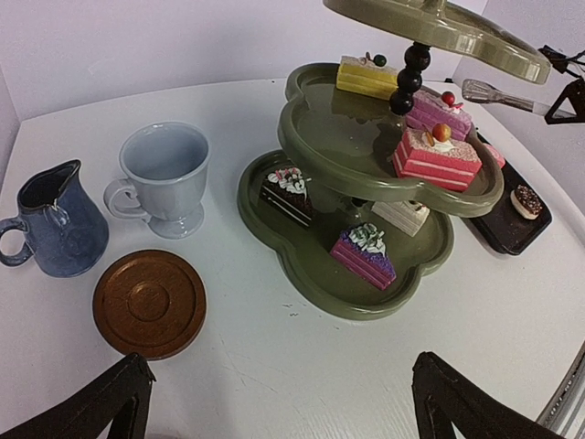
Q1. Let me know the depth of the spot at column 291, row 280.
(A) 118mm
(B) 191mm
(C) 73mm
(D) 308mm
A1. D

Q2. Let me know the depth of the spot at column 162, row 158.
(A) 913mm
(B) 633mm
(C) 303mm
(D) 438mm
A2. C

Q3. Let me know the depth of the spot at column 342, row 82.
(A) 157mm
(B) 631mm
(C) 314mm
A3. C

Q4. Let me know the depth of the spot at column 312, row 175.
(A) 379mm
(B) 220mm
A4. B

